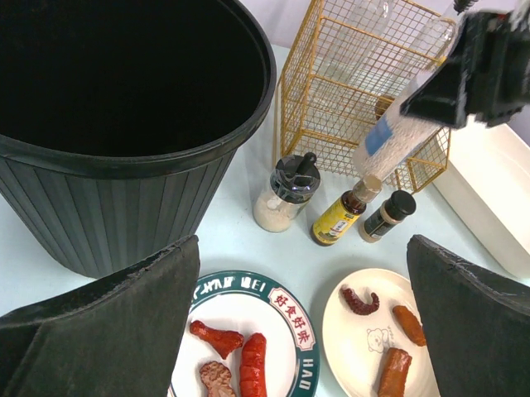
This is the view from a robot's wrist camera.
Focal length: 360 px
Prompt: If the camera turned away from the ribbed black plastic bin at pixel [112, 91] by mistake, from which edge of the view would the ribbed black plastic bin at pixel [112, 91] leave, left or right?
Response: left

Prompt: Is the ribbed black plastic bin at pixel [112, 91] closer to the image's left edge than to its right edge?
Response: yes

